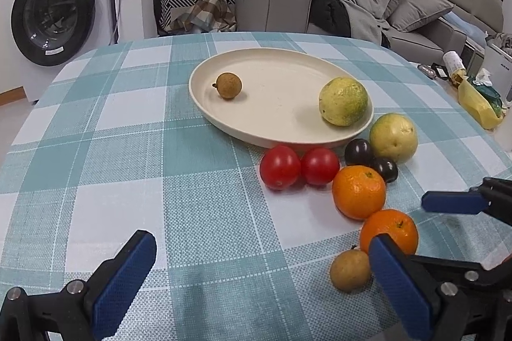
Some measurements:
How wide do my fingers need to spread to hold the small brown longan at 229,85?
about 2.8 centimeters
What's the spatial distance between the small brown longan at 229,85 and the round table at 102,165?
about 14.3 centimeters
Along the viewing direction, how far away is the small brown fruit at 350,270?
about 12.8 centimeters
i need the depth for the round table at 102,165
about 19.0 centimeters
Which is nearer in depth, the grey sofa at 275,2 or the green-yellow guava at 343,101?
the green-yellow guava
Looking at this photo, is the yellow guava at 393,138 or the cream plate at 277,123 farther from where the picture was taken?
the cream plate
